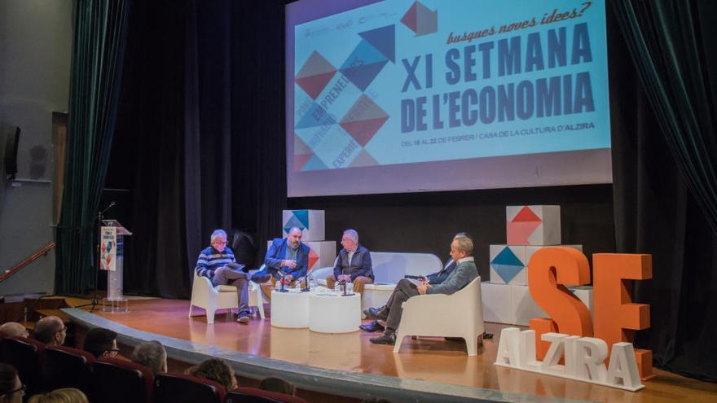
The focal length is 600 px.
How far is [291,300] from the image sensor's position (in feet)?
18.5

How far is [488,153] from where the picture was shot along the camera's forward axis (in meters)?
5.92

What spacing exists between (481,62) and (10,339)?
4647 millimetres

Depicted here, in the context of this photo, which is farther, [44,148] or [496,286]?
[44,148]

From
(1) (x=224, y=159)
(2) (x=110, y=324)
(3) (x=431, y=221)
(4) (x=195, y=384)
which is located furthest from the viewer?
(1) (x=224, y=159)

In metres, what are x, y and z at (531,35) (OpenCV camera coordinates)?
(1.62, -1.55, 5.59)

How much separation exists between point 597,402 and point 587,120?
9.32 feet

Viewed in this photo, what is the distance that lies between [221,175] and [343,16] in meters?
2.73

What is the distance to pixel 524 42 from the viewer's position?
5637mm

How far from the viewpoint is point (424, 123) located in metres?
6.38

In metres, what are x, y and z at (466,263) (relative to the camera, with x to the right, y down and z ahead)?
(0.85, 0.49, 4.73)

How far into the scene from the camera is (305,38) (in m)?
7.61

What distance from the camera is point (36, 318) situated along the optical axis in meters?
7.06

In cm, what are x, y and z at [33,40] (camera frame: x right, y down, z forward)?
(-446, -222, 822)

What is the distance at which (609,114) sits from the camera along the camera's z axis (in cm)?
512

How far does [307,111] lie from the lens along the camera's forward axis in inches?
295

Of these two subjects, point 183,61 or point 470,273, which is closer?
point 470,273

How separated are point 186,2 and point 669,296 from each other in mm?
6923

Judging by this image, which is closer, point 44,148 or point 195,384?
point 195,384

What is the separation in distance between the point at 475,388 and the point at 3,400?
2321 mm

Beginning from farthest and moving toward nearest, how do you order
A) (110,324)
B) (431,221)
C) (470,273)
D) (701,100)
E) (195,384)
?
(431,221) → (110,324) → (470,273) → (701,100) → (195,384)

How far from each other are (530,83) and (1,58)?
6.83 m

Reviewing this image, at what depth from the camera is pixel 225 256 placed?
636 cm
